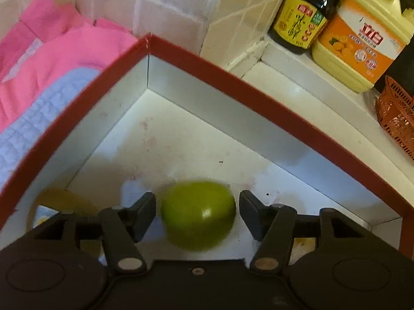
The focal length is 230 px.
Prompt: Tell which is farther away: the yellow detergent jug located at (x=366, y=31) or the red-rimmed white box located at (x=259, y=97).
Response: The yellow detergent jug.

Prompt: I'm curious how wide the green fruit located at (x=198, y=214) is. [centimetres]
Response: 4.4 centimetres.

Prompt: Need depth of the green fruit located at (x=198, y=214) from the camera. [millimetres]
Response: 123 millimetres.

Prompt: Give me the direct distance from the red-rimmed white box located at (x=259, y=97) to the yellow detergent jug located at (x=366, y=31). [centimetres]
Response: 30.6 centimetres.

